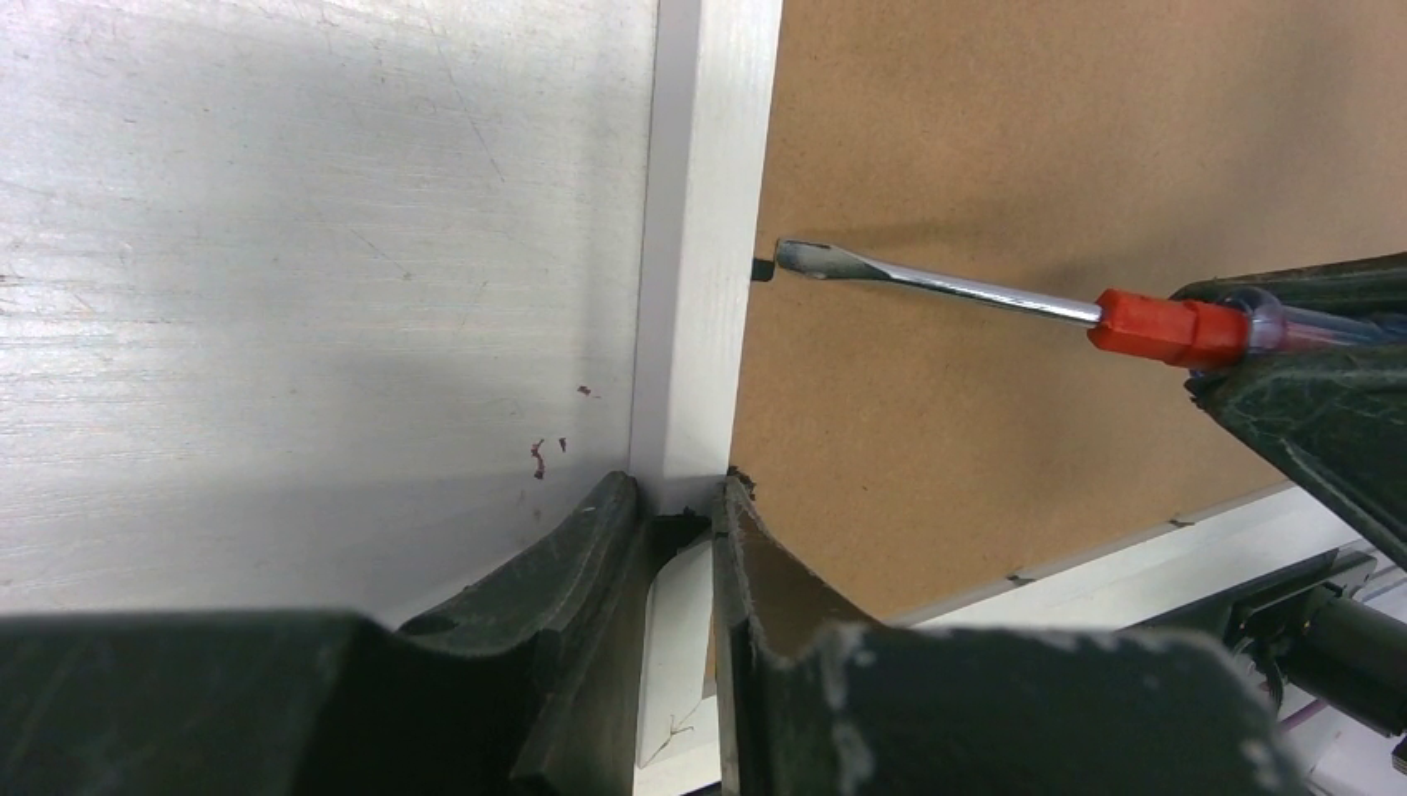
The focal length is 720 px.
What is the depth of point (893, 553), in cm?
20.5
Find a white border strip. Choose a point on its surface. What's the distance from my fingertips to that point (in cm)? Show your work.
Where the fingertips would meet: pixel (674, 488), depth ≈ 14.9 cm
White border strip: pixel (715, 40), depth ≈ 11.9 cm
Ahead = object depth - fingertip depth = 11.9 - 14.9 = -3.0 cm
Right of the fingertips ≈ 0.8 cm
Down from the fingertips ≈ -7.8 cm
Distance = √(ahead² + right² + down²) = √((-3.0)² + 0.8² + (-7.8)²) = 8.4 cm
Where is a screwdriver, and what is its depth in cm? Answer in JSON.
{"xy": [1198, 335], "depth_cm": 12.7}
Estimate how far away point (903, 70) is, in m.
0.147
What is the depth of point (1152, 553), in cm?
29.5
